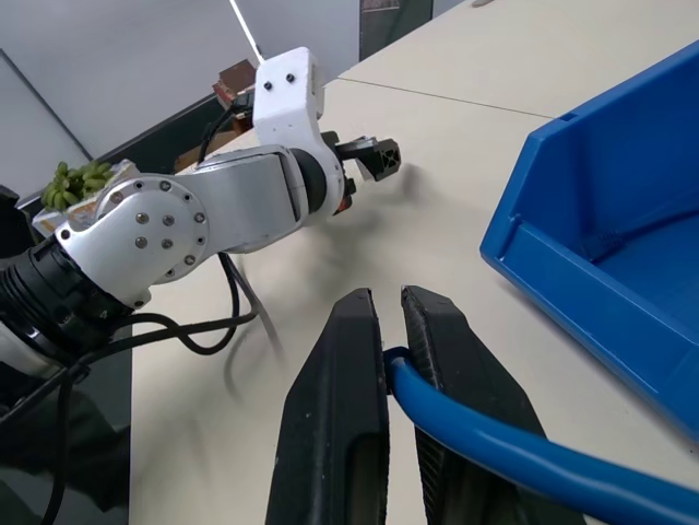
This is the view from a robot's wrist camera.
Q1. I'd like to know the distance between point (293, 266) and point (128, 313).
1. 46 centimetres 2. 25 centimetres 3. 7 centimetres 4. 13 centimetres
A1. 4

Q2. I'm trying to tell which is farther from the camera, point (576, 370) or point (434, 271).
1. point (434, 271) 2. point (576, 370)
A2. 1

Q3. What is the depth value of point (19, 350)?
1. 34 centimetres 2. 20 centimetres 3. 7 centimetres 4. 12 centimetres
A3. 2

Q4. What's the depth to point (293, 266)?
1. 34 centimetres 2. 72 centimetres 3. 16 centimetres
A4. 1

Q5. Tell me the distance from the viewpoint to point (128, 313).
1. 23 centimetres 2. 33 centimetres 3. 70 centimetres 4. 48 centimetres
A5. 1

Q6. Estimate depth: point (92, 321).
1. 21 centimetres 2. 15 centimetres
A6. 1

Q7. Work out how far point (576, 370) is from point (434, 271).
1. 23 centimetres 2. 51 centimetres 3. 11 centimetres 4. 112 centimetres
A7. 3

